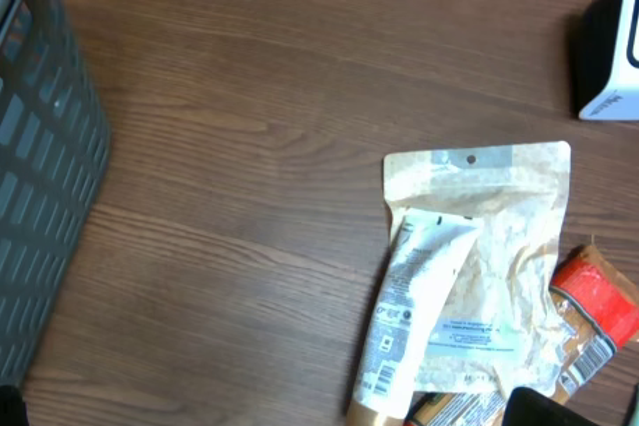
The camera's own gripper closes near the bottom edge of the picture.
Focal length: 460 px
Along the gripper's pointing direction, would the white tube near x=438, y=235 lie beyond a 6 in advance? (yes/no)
yes

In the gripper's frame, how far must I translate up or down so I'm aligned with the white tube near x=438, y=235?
Move 3.7 in down.

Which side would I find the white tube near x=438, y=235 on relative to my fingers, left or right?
Right, no doubt.

